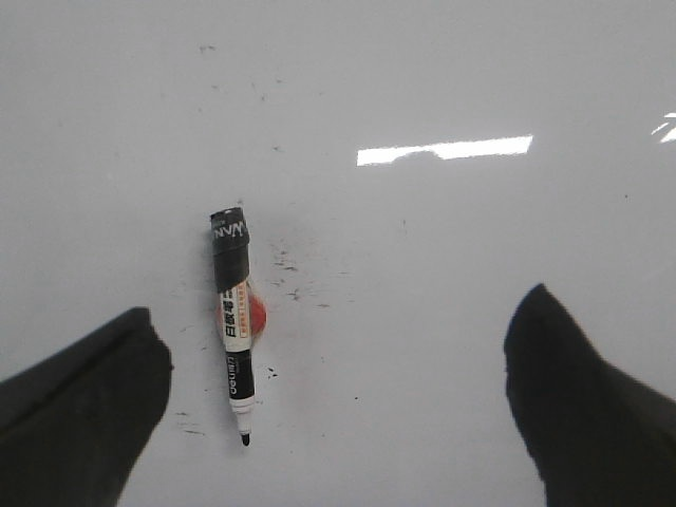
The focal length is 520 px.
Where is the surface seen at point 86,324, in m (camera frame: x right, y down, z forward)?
(-0.153, 0.057, 0.316)

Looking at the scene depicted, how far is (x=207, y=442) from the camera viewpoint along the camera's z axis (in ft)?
1.07

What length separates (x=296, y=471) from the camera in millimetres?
331

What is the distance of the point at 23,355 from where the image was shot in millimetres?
315

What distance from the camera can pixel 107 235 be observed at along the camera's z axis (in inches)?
12.32

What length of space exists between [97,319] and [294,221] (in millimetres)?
133

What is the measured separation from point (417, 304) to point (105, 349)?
261mm

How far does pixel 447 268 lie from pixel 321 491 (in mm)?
164

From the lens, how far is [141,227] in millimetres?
314

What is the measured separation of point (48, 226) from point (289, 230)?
0.14 metres

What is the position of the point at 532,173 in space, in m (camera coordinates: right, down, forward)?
(0.121, -0.035, 0.324)

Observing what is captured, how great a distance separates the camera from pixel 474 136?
1.054 ft

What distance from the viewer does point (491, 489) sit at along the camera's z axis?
339 millimetres

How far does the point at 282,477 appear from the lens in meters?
0.33

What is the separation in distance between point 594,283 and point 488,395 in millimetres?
98

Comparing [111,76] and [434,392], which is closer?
[111,76]

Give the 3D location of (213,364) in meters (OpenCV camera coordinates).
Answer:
(-0.077, 0.084, 0.322)

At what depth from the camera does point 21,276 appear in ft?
1.02
